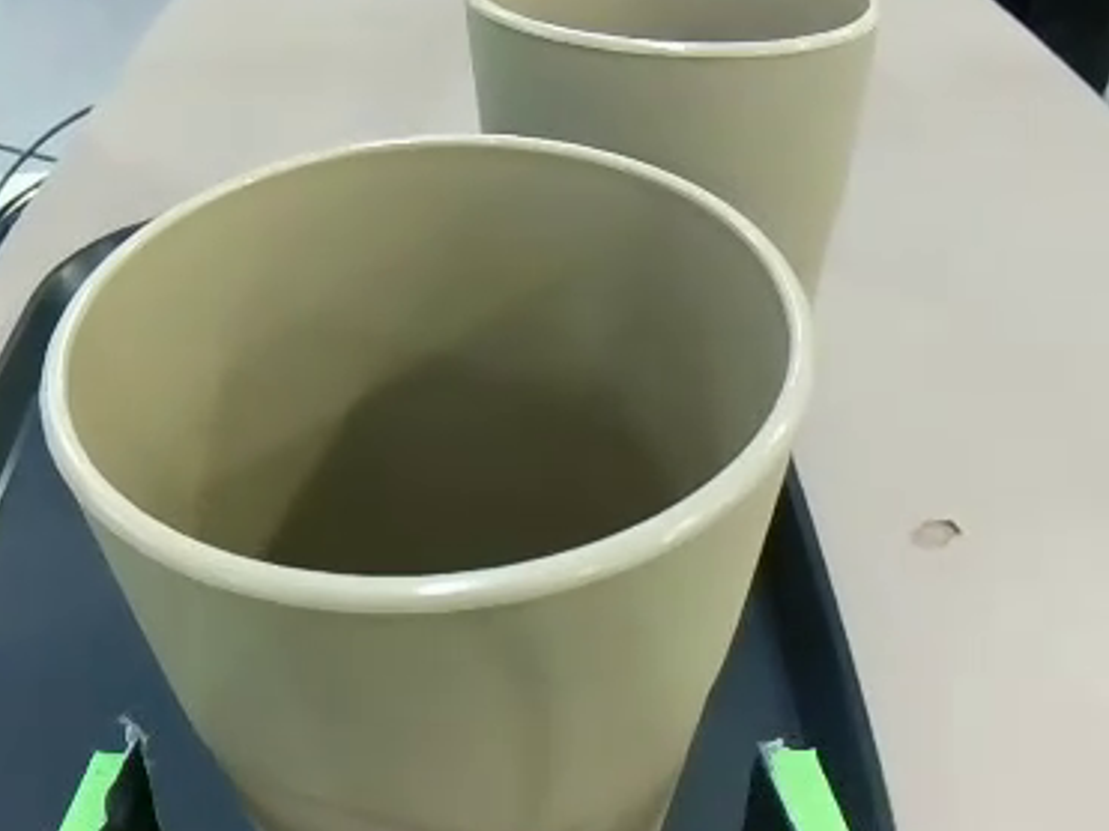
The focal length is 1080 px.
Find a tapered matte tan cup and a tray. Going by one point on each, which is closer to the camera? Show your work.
Tapered matte tan cup: at (416, 422), depth ≈ 17.9 cm
Tray: at (7, 665), depth ≈ 28.6 cm
Depths: 17.9 < 28.6
Answer: tapered matte tan cup
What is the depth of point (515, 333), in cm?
16.5
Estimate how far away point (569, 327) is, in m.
0.161
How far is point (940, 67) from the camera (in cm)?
56.2
